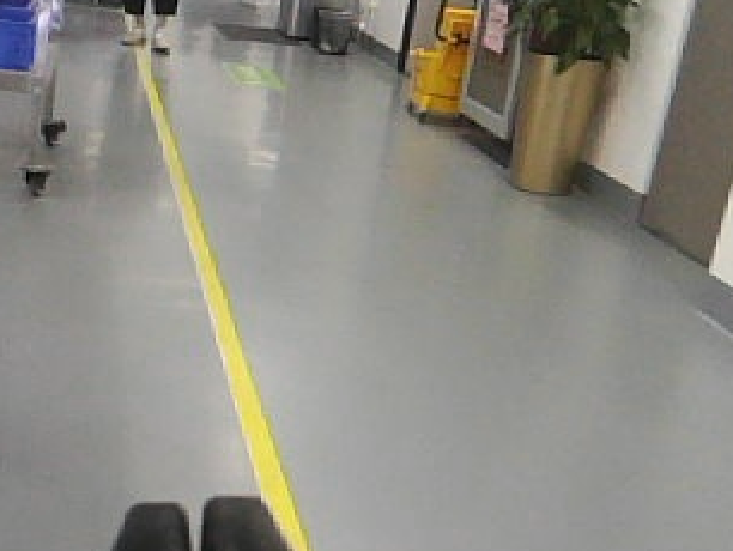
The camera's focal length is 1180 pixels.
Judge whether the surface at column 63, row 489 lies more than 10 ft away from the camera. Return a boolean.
False
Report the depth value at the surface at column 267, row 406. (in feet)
8.0
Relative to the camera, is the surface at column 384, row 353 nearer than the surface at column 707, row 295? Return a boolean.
True
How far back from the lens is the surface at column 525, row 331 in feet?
10.4
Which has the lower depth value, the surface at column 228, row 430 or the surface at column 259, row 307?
surface at column 228, row 430
